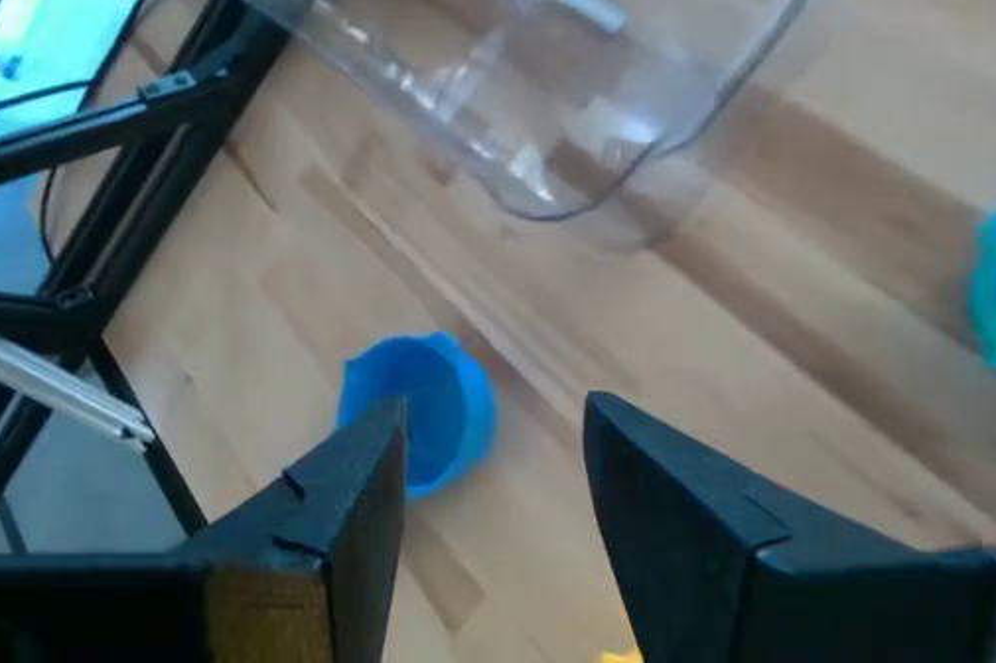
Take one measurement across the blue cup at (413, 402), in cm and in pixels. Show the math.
Real size ~ 8.1 cm
Edges: (365, 353), (476, 465)
Size in pixels = sqrt((476 - 365)**2 + (465 - 353)**2) = 158 px
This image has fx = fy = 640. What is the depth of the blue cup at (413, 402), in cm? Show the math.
Depth = focal length * real size / size in pixels = 640 * 8.1 / 158 = 32.8 cm
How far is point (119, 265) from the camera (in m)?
0.491
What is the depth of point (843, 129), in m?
0.272
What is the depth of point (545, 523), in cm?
31.6
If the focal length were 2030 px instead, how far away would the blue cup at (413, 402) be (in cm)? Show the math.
Depth = focal length * real size / size in pixels = 2030 * 8.1 / 158 = 104.1 cm
